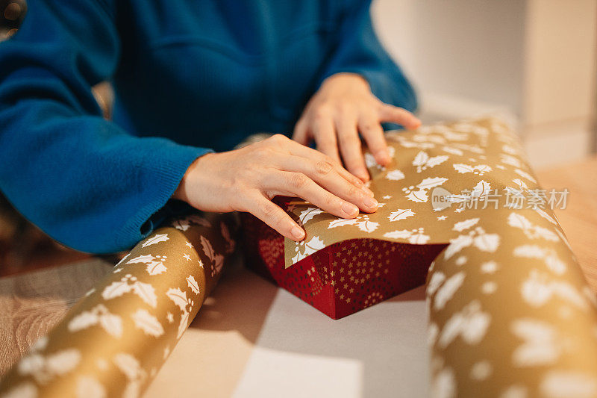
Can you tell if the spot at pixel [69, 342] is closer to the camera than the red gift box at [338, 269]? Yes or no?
yes
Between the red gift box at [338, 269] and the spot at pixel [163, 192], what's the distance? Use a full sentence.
As the crow flies, the red gift box at [338, 269] to the spot at pixel [163, 192] is 191 millimeters.
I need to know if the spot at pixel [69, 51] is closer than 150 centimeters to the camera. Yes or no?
yes
